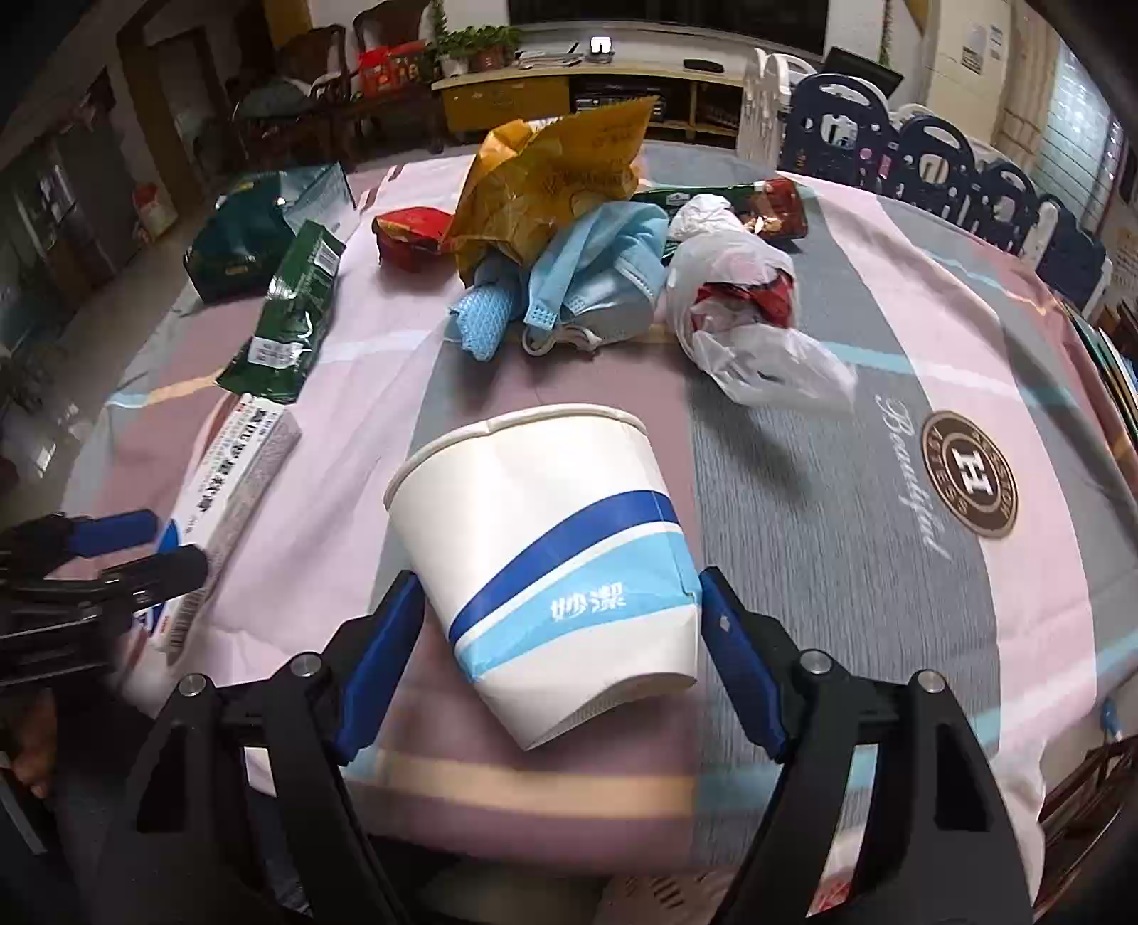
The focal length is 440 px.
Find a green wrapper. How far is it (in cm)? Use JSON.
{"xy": [274, 361], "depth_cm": 20.5}
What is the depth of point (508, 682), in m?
0.087
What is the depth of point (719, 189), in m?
0.240
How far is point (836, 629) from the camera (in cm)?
13.2
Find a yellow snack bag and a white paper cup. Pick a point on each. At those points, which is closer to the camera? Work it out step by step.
Yellow snack bag: at (531, 181), depth ≈ 16.7 cm
White paper cup: at (539, 531), depth ≈ 10.4 cm
Depths: 10.4 < 16.7
Closer to the camera: white paper cup
